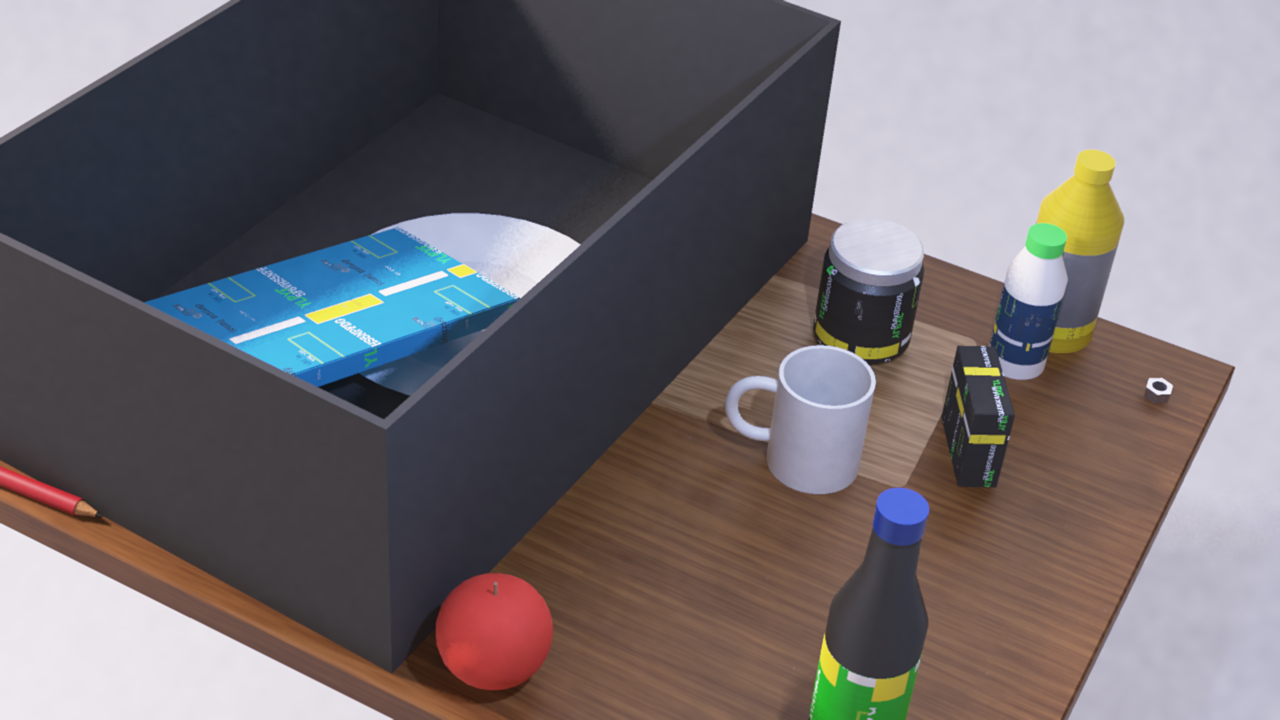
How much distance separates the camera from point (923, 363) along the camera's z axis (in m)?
1.57

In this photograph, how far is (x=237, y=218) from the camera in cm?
161.7

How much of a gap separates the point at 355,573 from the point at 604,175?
0.60 m

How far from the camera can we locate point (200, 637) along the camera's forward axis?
2.44 m

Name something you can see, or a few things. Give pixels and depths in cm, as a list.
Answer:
- box (977, 416): 141.1 cm
- bottle (1031, 303): 151.0 cm

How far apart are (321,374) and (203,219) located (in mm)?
254

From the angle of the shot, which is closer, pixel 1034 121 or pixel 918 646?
pixel 918 646

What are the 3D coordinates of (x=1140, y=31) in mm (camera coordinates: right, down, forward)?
(984, -646, 3780)

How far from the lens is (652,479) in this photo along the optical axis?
1441 millimetres

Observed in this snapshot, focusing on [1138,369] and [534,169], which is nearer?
[1138,369]

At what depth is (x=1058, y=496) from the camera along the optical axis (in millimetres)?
1457

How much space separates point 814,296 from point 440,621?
515mm

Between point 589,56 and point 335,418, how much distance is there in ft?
2.08

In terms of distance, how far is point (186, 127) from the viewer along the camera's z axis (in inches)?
59.41

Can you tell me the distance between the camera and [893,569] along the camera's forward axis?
3.659ft

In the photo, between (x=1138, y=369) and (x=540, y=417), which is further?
(x=1138, y=369)

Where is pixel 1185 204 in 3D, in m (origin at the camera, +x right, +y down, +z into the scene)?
(0.944, -0.269, 3.328)

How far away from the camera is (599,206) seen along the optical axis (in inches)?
66.90
